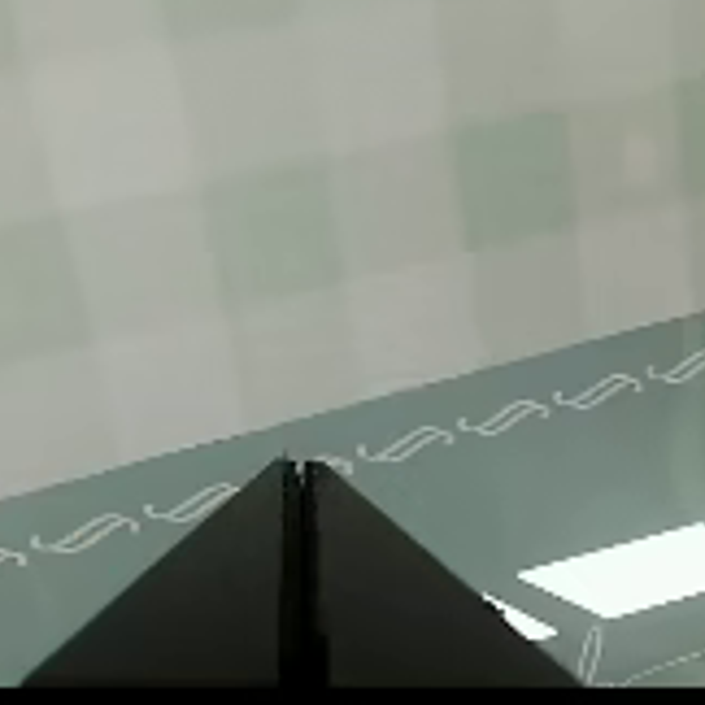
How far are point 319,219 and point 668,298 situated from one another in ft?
0.413

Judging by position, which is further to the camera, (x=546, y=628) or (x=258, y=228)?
(x=546, y=628)

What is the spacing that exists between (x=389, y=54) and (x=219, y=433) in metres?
0.125

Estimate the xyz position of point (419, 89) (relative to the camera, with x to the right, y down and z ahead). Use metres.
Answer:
(0.020, -0.079, 0.314)

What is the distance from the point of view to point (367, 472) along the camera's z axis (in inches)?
13.38

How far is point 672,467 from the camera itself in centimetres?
37.5

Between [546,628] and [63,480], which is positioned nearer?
[63,480]

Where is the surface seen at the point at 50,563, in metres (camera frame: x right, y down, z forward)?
(-0.092, 0.064, 0.315)

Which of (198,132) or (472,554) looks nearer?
(198,132)

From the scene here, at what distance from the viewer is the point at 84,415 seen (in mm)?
308

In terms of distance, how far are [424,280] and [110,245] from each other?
9.7 centimetres

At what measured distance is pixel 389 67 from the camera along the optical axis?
31.0 centimetres

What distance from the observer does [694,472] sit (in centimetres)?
37.8

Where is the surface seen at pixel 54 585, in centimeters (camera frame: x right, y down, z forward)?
(-9.1, 7.1, 31.7)

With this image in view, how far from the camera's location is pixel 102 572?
12.63 inches

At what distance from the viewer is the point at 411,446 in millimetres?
342

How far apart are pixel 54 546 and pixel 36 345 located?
0.063 metres

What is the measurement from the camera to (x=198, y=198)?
0.302m

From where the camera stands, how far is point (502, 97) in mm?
322

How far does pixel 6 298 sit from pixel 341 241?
100 millimetres

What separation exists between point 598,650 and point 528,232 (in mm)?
159
